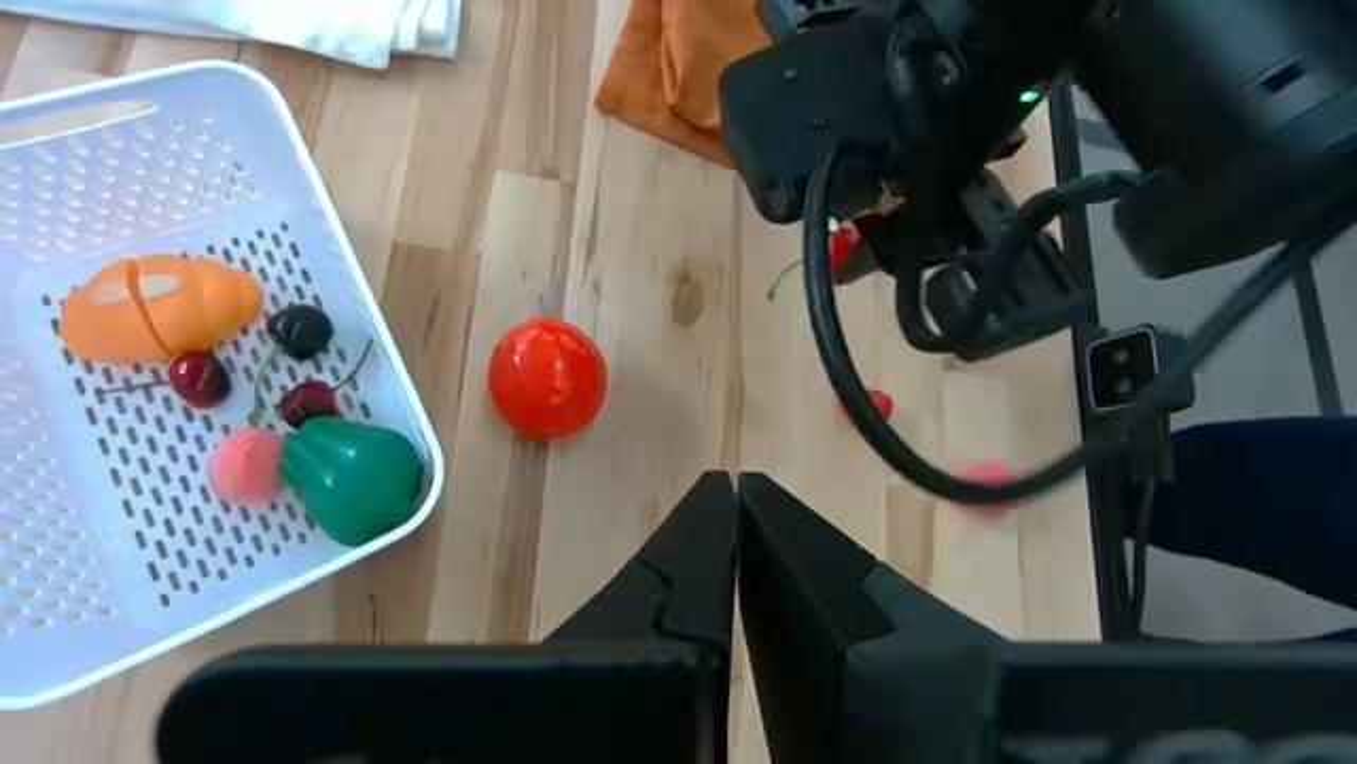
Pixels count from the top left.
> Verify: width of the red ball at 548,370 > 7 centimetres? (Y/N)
N
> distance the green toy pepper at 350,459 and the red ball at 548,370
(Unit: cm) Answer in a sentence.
From the green toy pepper at 350,459 to the red ball at 548,370 it is 8.8 centimetres.
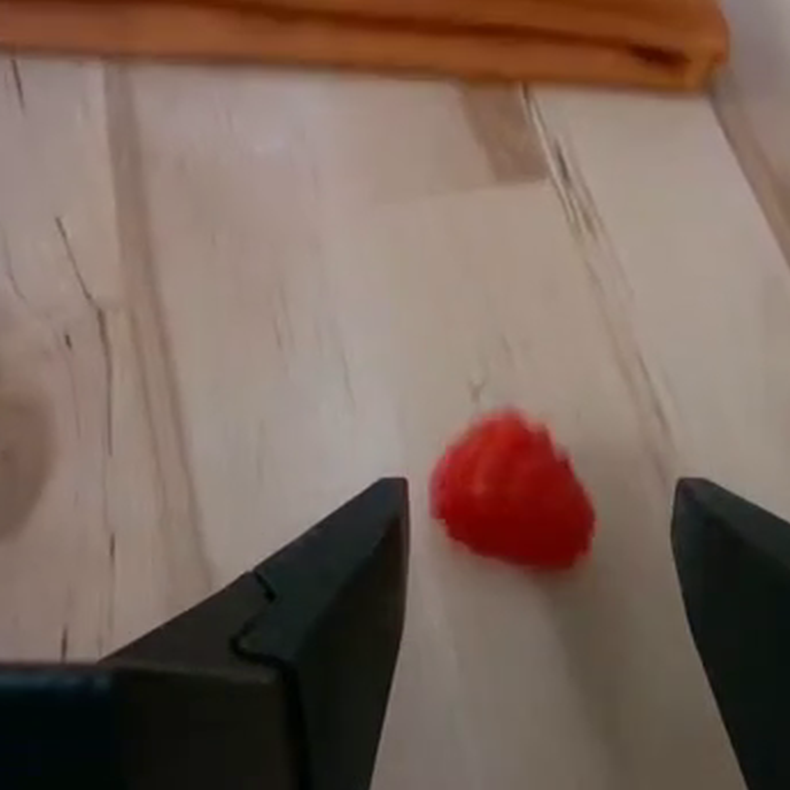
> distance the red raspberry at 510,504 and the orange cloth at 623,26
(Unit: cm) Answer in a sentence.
From the red raspberry at 510,504 to the orange cloth at 623,26 it is 11.5 centimetres.
